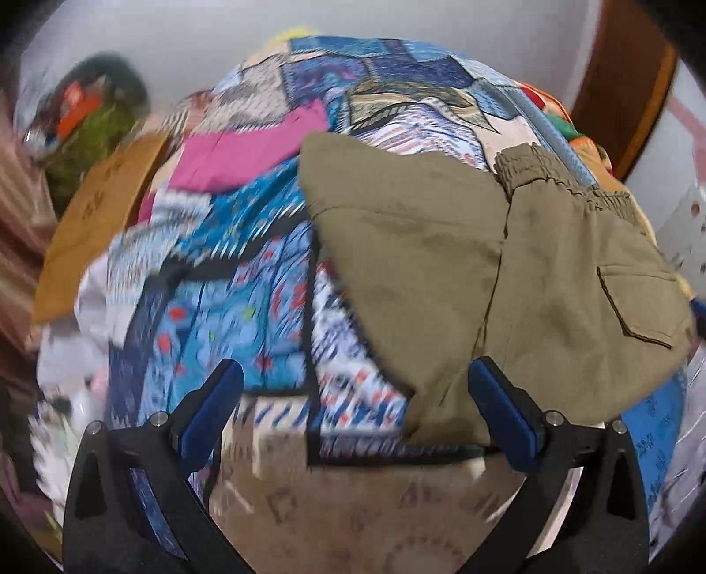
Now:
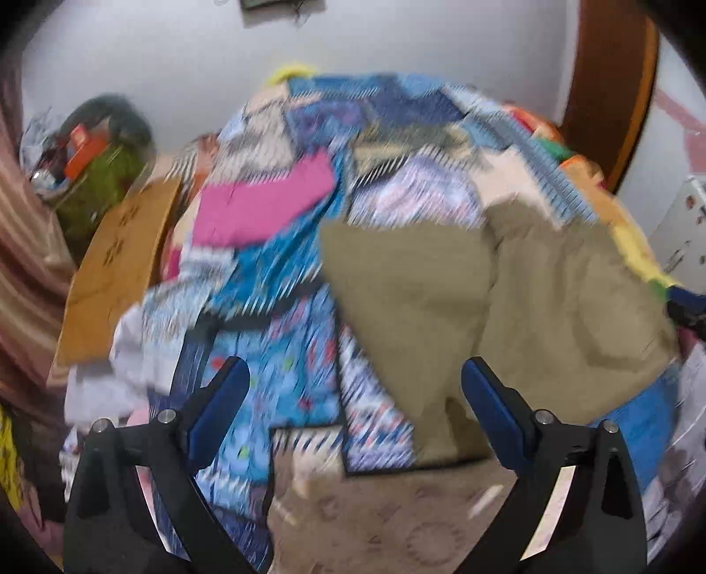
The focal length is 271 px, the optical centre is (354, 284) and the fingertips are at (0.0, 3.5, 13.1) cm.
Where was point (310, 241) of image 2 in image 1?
[293, 182]
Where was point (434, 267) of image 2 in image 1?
[440, 198]
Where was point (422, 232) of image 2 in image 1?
[427, 160]
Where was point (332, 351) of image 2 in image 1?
[301, 297]
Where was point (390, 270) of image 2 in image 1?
[386, 197]
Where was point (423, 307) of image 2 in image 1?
[424, 245]
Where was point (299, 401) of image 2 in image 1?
[256, 357]
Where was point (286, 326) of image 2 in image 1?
[253, 270]
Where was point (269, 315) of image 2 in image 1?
[238, 261]
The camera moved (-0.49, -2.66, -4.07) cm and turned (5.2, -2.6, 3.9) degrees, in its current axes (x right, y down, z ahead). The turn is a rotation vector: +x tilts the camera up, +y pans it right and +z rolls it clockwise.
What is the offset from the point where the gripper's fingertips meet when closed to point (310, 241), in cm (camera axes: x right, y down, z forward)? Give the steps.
Same point in image 1: (293, 182)
Lens distortion: too large to triangulate
Depth by eye: about 31.5 cm
Right of the camera = (x - centre x) * depth / focal length = (310 - 354) * 31.5 / 271 = -5.1 cm
Down from the camera = (y - centre y) * depth / focal length = (241 - 284) * 31.5 / 271 = -5.0 cm
Offset = (right, down, depth) - fingertips = (-5.1, -5.0, 31.5) - (0.0, 3.5, 13.1) = (-5.1, -8.5, 18.4) cm
Between the fingers? no
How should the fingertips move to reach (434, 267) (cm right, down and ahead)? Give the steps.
Same point in image 1: (440, 198)
Lens distortion: too large to triangulate
Depth by eye: about 19.3 cm
Right of the camera: about 5.9 cm
Down from the camera: about -1.2 cm
Offset = (right, down, depth) - fingertips = (5.9, -1.2, 19.3) - (0.0, 3.5, 13.1) = (5.9, -4.7, 6.2) cm
Between the fingers? no
